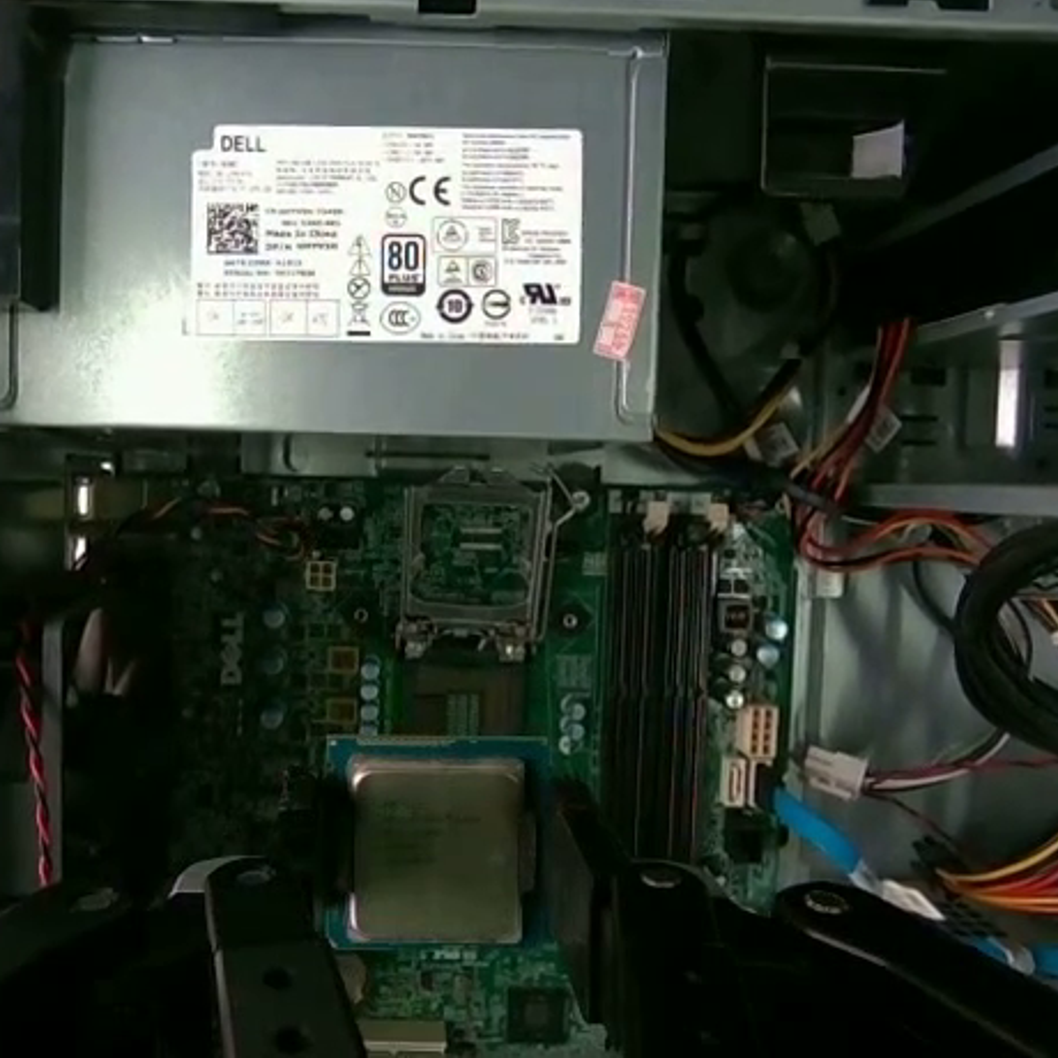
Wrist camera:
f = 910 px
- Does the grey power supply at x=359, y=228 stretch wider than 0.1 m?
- no
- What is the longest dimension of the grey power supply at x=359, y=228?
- roughly 0.119 m
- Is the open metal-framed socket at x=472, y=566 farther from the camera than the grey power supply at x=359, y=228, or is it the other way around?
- the open metal-framed socket
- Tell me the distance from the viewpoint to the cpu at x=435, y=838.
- roughly 0.155 m
